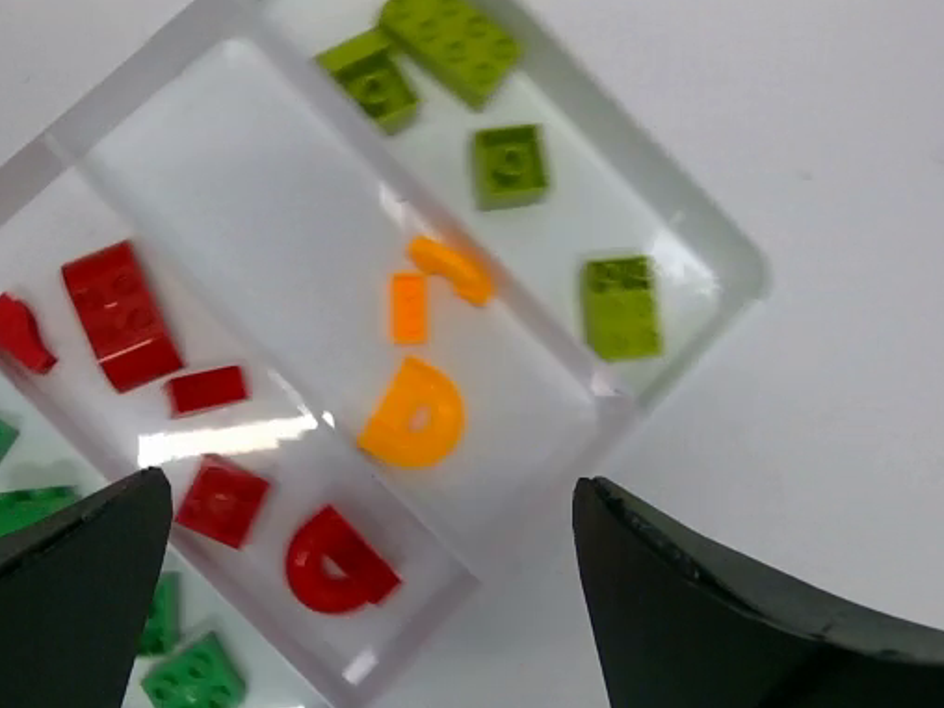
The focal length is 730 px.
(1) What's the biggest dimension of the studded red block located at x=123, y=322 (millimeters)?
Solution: 60 mm
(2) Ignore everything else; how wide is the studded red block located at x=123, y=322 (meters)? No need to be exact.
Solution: 0.03 m
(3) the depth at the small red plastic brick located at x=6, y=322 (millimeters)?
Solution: 309 mm
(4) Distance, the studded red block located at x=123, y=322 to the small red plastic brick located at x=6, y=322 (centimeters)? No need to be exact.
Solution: 5 cm
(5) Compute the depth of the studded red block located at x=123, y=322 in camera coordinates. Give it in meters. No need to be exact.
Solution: 0.31 m
